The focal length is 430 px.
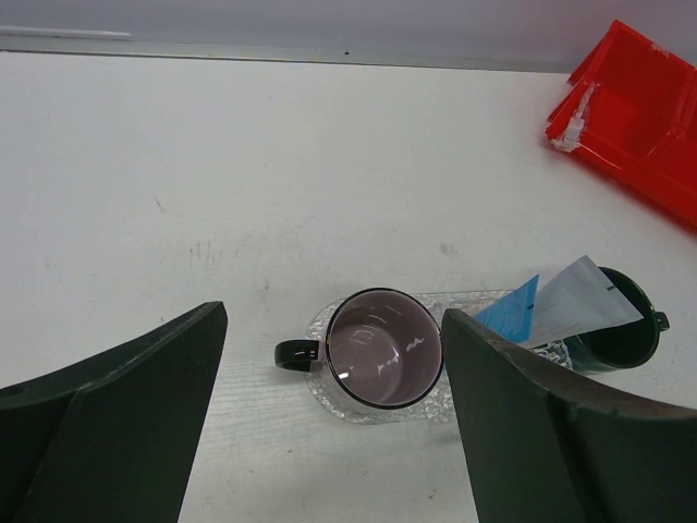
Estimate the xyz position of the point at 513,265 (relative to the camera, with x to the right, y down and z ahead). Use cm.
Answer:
(18.2, -0.1, 46.5)

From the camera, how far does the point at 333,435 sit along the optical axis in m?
0.36

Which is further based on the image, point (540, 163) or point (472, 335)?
point (540, 163)

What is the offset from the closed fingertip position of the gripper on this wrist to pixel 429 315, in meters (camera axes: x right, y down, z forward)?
(0.068, 0.020, 0.174)

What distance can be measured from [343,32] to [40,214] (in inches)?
15.73

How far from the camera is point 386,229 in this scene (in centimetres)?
45.2

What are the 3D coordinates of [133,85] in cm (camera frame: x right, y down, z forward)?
(-23.1, -19.6, 46.0)

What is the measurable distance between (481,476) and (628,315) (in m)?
0.21

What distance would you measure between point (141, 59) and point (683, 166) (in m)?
0.70

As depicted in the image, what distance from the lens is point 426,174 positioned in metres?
0.49

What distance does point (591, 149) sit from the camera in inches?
20.00

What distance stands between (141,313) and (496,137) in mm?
447

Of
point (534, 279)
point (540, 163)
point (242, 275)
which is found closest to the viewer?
point (534, 279)

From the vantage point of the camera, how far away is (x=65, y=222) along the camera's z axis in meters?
0.39

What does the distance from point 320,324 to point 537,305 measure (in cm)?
18.6

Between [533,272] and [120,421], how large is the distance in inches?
18.00

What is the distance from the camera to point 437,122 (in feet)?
1.71

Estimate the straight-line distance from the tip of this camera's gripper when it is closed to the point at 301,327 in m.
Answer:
0.25

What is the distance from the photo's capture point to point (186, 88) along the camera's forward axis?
1.546ft

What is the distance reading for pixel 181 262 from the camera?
1.302 ft

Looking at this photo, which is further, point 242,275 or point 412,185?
point 412,185

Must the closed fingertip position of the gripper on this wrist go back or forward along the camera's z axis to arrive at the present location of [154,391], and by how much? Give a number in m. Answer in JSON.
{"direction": "back", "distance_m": 0.053}

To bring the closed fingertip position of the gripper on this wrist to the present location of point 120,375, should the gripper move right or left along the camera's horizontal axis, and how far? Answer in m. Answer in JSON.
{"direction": "left", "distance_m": 0.040}

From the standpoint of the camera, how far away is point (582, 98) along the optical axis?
49.5 centimetres

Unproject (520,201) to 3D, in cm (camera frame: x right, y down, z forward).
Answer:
(20.4, -7.7, 50.0)

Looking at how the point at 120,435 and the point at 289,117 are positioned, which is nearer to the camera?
the point at 120,435

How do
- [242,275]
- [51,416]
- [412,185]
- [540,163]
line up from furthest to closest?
[540,163] > [412,185] > [242,275] > [51,416]
